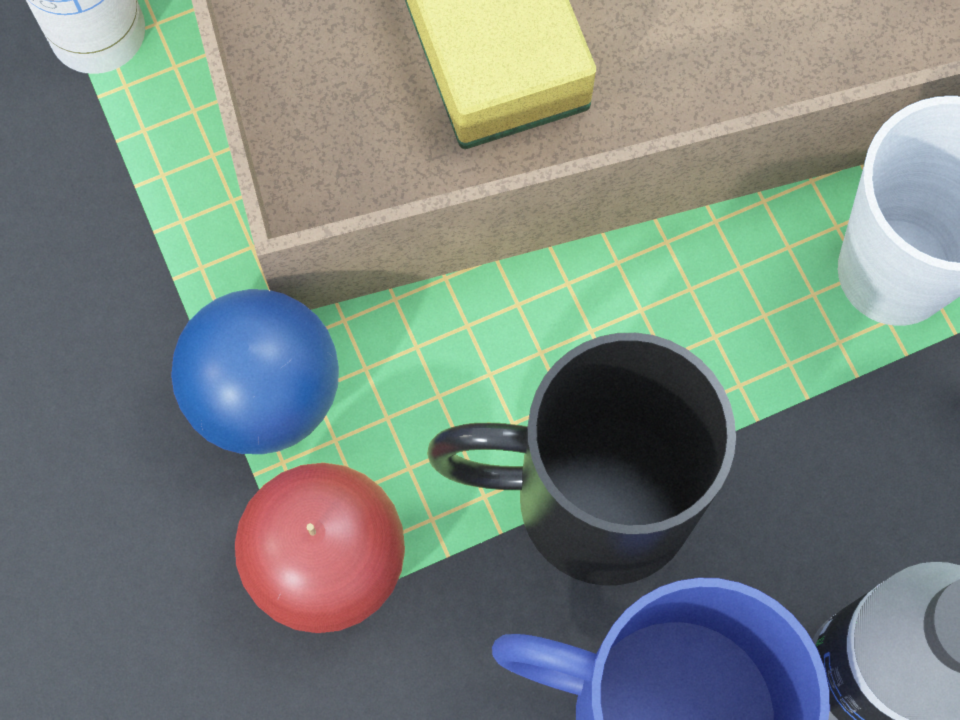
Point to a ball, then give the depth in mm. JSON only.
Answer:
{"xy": [255, 371], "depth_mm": 617}

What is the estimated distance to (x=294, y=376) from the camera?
0.62 metres

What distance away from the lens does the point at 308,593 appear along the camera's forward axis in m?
0.60

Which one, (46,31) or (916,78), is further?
(46,31)

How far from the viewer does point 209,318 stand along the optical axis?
629 millimetres

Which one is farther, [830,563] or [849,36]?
[849,36]

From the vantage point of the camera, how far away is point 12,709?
25.36 inches

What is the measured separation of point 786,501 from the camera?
669 millimetres

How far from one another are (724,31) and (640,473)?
0.21 m

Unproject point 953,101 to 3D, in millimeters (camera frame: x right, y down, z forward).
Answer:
(180, -99, 615)

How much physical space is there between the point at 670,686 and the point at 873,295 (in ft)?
0.59

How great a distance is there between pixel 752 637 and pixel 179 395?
0.791ft

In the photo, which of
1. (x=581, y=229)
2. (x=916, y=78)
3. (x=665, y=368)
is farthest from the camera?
(x=581, y=229)

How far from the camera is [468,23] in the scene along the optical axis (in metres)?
0.69

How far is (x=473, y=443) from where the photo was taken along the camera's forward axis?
0.58m

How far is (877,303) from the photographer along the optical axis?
66.9cm

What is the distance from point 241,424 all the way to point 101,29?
0.19 meters

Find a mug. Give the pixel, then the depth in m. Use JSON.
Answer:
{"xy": [685, 659], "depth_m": 0.646}

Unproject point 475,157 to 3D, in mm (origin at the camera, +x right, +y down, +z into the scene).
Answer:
(-2, -89, 711)
